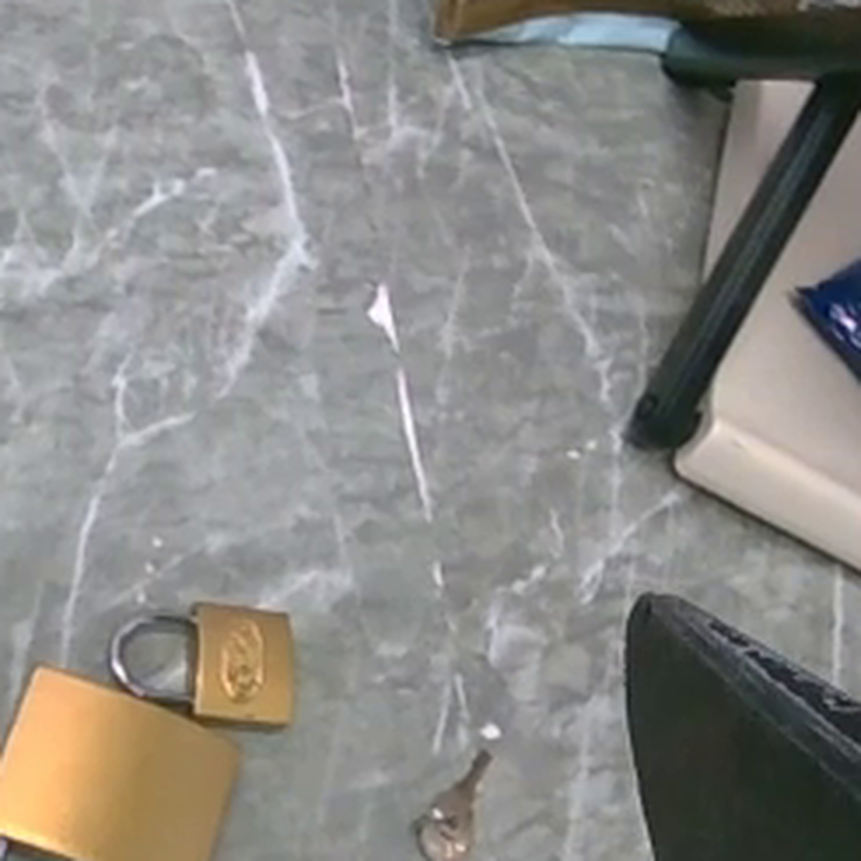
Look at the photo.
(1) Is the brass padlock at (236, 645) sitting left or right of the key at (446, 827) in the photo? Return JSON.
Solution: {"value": "left"}
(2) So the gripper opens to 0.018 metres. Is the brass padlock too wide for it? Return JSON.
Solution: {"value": true}
